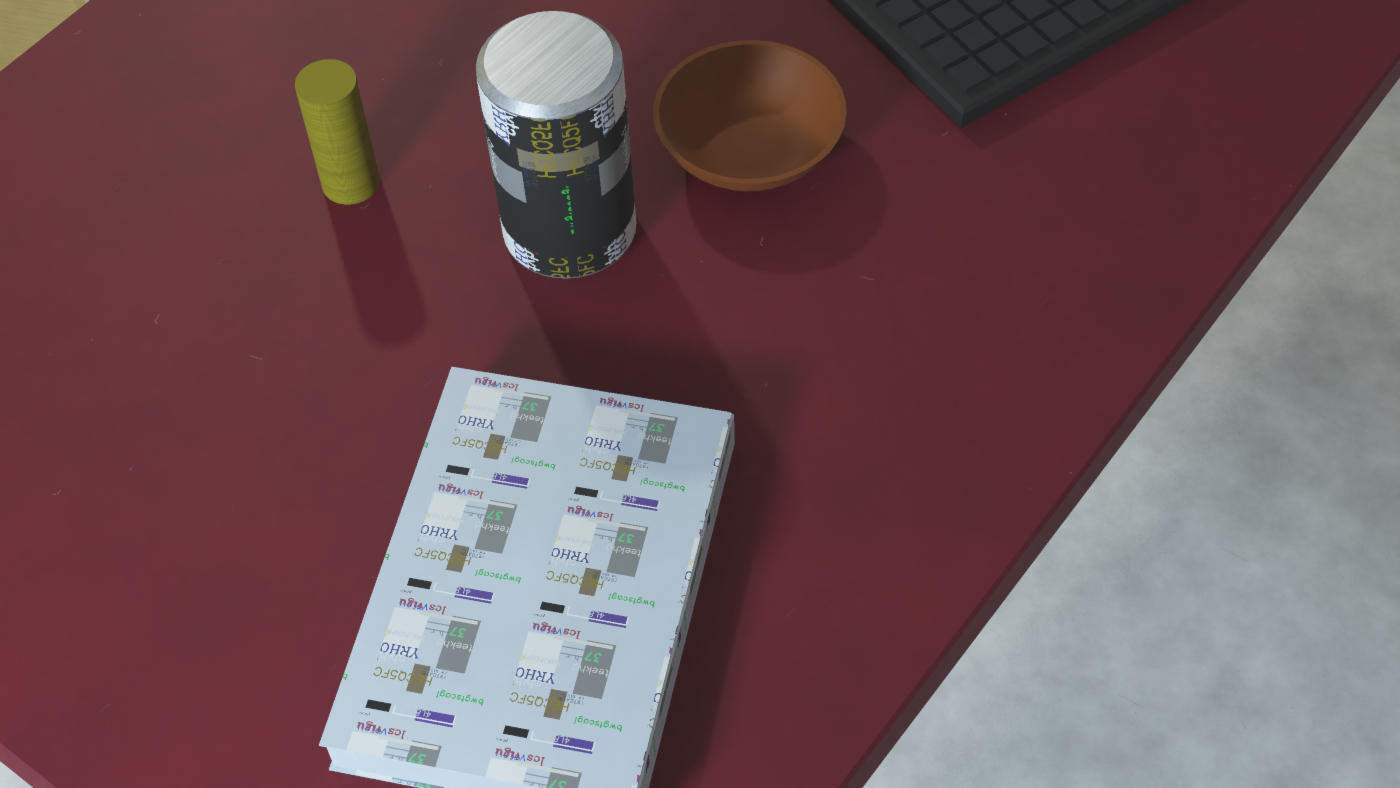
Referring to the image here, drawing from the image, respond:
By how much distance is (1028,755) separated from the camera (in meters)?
1.67

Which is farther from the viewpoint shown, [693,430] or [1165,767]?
[1165,767]

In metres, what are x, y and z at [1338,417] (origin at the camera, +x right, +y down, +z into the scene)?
(0.568, 0.021, 1.852)

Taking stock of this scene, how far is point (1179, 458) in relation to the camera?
1832 millimetres

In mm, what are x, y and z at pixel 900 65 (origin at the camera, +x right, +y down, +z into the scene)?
(104, -171, 1082)

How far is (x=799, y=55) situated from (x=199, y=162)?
31.1cm

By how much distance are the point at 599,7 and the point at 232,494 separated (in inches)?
13.58

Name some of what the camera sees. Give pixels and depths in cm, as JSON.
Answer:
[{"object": "cylinder", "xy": [337, 131], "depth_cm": 100.1}]

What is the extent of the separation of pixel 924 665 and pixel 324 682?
257 millimetres

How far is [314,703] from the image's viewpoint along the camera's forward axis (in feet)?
2.90

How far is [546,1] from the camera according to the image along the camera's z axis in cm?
112.3

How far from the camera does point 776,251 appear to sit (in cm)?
101.9

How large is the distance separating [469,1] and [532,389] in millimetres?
280

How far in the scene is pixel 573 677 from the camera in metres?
0.86

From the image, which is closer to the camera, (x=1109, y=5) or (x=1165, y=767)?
(x=1109, y=5)

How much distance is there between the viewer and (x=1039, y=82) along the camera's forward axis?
1073 millimetres

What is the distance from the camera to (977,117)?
1061 millimetres
